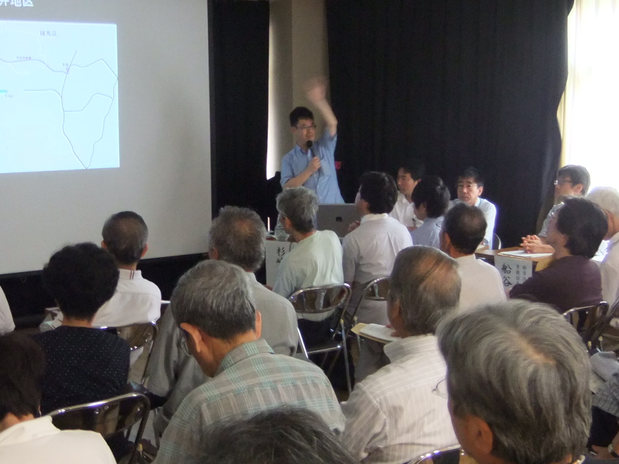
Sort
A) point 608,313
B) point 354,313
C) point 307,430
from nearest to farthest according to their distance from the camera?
1. point 307,430
2. point 608,313
3. point 354,313

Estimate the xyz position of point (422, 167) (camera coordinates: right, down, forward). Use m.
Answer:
(0.88, -0.50, 6.46)

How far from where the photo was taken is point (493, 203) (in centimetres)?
660

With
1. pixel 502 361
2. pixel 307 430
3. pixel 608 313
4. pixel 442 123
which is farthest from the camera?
pixel 442 123

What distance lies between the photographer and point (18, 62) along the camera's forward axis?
18.3 feet

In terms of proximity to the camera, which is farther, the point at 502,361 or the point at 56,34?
the point at 56,34

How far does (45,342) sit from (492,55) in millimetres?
5009

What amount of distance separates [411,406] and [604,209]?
2.54 metres

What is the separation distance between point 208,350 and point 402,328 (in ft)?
1.85

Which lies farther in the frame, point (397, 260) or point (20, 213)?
point (20, 213)

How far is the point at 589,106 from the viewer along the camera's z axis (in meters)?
6.12

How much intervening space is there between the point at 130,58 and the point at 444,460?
193 inches

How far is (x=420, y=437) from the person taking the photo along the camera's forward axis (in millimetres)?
2027

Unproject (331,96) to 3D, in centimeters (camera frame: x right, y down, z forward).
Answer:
(20, -130, 788)

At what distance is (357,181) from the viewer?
25.5 feet

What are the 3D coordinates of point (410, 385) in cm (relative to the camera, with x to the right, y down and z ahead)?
(25, 38, 201)

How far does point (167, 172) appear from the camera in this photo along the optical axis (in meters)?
6.52

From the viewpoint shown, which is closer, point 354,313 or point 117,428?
point 117,428

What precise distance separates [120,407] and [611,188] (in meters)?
2.94

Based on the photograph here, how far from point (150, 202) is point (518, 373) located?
5476mm

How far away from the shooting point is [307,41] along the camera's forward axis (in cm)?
771

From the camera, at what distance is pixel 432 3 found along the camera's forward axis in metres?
6.93

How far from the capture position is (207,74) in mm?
6597
